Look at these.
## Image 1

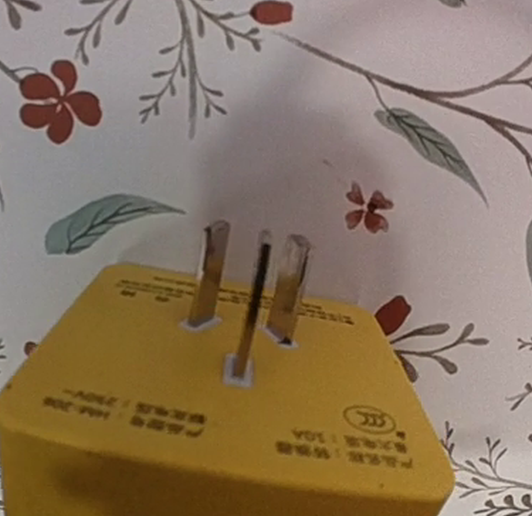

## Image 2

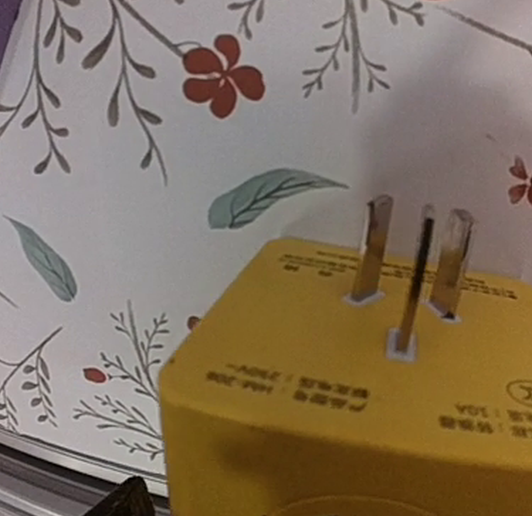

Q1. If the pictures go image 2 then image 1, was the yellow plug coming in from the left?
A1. No

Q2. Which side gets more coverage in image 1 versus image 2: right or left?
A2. Right

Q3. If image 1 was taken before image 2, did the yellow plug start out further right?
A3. No

